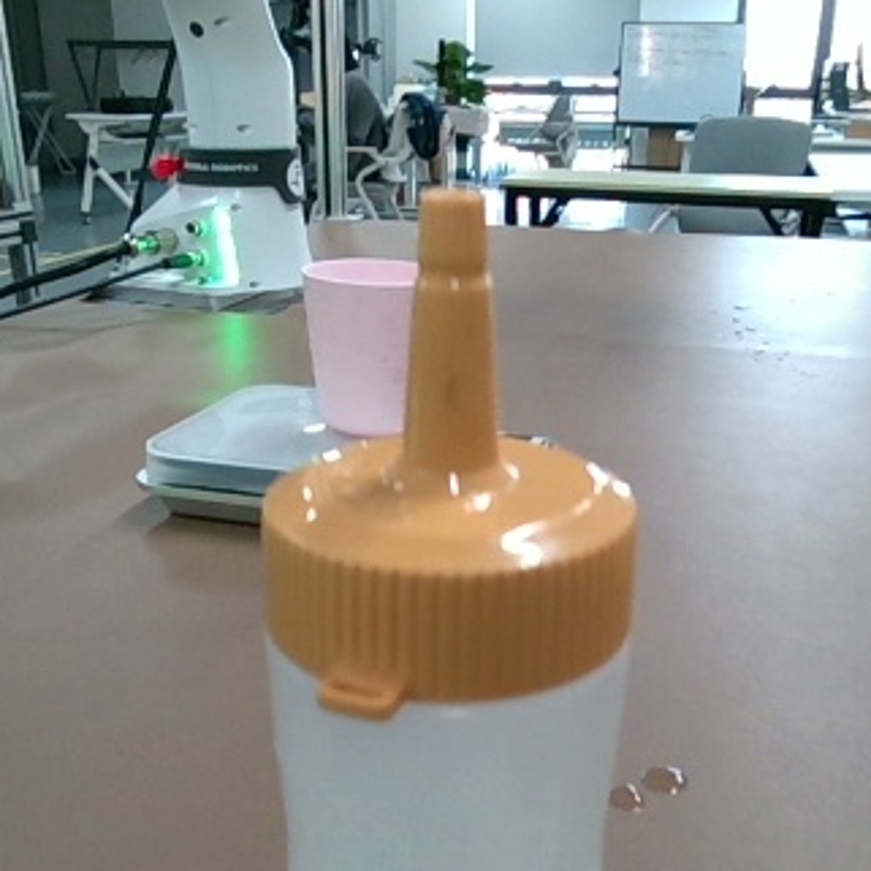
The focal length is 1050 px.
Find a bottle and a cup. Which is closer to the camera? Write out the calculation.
Bottle: at (451, 563), depth: about 12.3 cm
Cup: at (356, 294), depth: about 51.8 cm
Depths: 12.3 < 51.8
Closer to the camera: bottle
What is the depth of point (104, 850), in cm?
31.5
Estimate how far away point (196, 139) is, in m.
1.054
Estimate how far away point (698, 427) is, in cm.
71.7
